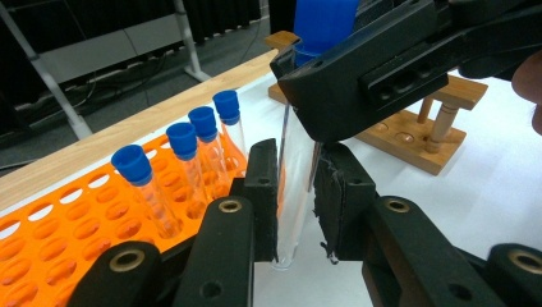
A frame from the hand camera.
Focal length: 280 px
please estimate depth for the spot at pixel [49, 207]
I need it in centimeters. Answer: That's 24.4 centimeters.
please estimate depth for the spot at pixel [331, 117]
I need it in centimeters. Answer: That's 7.7 centimeters.
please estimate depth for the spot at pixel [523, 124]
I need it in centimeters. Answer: That's 32.1 centimeters.
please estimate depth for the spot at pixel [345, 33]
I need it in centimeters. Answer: That's 8.0 centimeters.
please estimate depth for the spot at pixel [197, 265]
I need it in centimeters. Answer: That's 5.2 centimeters.
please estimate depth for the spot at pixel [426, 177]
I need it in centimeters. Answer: That's 27.5 centimeters.
